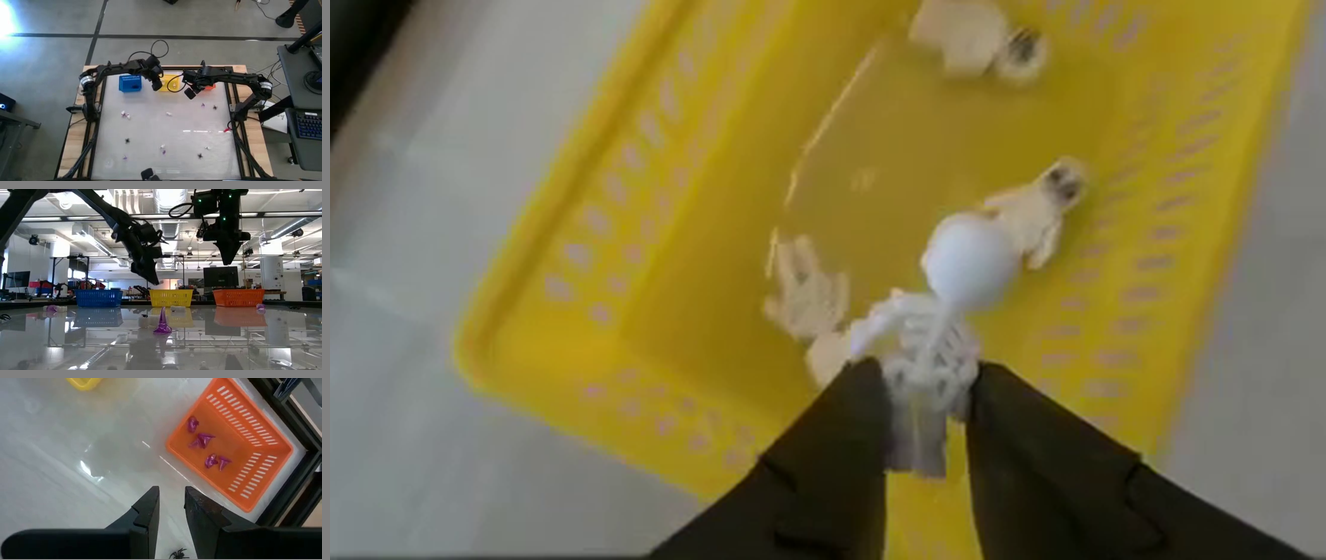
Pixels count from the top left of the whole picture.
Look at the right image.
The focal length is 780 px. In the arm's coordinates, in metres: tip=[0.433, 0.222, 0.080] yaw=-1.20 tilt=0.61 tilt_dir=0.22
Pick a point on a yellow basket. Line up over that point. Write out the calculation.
Yellow basket: at (685, 182)
Going straight down, the gripper lands at: (867, 425)
Gap right in the picture ~ -0.043 m
Gap up in the picture ~ 0.051 m
Picture right, in the arm's axes = (cos(yaw), sin(yaw)) = (cos(-1.20), sin(-1.20)) = (0.362, -0.932)
Picture up, in the arm's axes = (-sin(yaw), cos(yaw)) = (0.932, 0.362)
Move = gap right * picture right + gap up * picture up = -0.043 * (0.362, -0.932) + 0.051 * (0.932, 0.362) = (0.032, 0.059) m
Goal = tip + move = (0.433, 0.222) + (0.032, 0.059) = (0.465, 0.281) m
Length of the move = sqrt(0.032**2 + 0.059**2) = 0.067 m
Lined up to begin with (within 0.02 m)? 0.067 >= 0.02, so no
